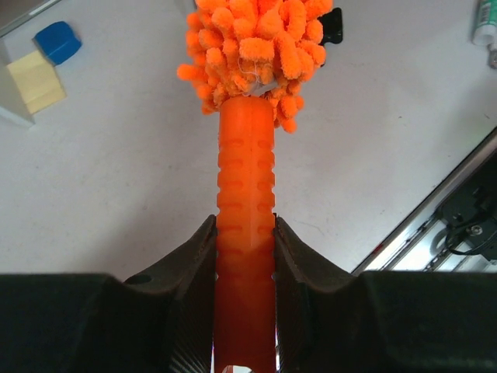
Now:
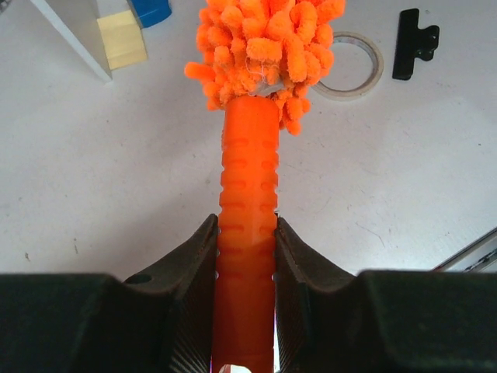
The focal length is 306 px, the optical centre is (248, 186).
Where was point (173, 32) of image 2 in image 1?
[87, 63]
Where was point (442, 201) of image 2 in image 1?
[374, 180]
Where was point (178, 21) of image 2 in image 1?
[90, 51]
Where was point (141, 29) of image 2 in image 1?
[54, 67]
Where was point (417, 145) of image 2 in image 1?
[342, 130]
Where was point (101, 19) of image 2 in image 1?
[11, 65]
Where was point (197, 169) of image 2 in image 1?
[132, 197]
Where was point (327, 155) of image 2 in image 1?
hidden
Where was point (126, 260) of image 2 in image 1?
hidden
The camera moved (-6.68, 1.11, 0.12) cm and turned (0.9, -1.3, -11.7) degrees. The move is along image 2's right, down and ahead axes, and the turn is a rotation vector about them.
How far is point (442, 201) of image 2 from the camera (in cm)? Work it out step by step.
Match in image 1: (374, 180)
Lens distortion: small
With the camera's turn undone = (374, 180) rotated by (-0.9, 1.3, 11.7) degrees = (380, 211)
Parallax in x = 380 - 442 = -62 px
Pixels from centre = 380 - 248 = 132 px
Depth = (focal length · move right - pixels from centre · move ahead) / parallax = (306 · (-6.68) - 132 · 0.12) / (-62) = (-2044.08 - 15.84) / (-62) = -2059.92 / (-62) = 33.2 cm
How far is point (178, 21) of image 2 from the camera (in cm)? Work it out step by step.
Match in image 1: (90, 51)
Lens distortion: small
With the camera's turn undone = (90, 51) rotated by (-0.9, 1.3, 11.7) degrees = (129, 30)
Parallax in x = 129 - 178 = -49 px
Pixels from centre = 129 - 248 = -119 px
Depth = (focal length · move right - pixels from centre · move ahead) / parallax = (306 · (-6.68) - (-119) · 0.12) / (-49) = (-2044.08 - (-14.28)) / (-49) = -2029.8 / (-49) = 41.4 cm
